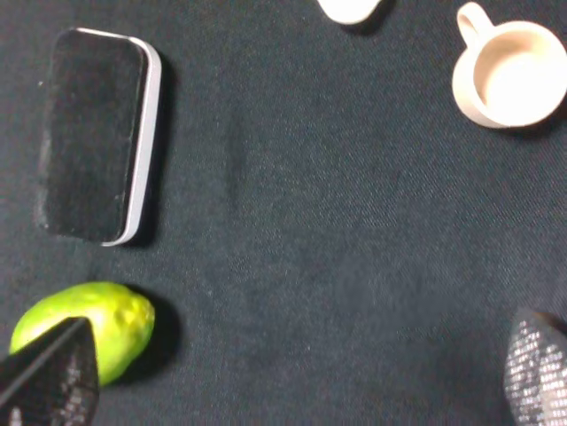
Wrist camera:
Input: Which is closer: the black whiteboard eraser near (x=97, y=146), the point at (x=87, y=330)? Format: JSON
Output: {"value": "point at (x=87, y=330)"}
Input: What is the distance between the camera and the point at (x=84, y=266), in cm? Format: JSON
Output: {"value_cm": 36.6}
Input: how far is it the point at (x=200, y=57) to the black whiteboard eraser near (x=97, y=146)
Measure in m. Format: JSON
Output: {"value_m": 0.086}
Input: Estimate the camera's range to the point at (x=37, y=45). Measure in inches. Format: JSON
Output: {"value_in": 13.8}
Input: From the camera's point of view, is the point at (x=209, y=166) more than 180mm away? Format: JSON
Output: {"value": true}
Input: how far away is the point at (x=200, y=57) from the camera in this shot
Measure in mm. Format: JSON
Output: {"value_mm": 345}
